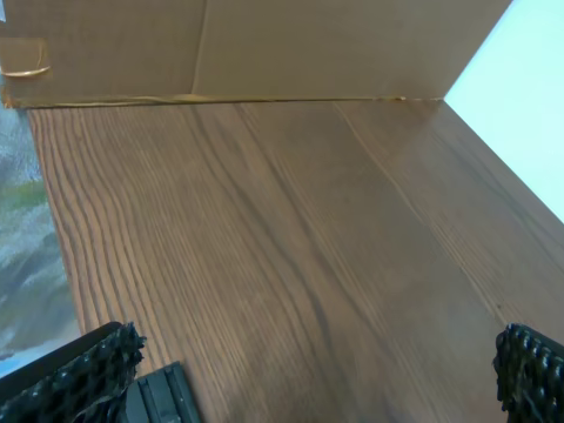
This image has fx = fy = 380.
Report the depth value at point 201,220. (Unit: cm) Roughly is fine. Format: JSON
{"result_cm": 45}

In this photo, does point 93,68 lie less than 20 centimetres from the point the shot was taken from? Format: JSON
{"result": false}

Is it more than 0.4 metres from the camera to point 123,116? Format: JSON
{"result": true}

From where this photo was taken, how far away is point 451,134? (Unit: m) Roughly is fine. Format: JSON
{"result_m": 0.77}

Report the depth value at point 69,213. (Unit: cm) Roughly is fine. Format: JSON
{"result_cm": 41}

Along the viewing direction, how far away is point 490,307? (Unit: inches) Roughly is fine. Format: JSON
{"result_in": 19}

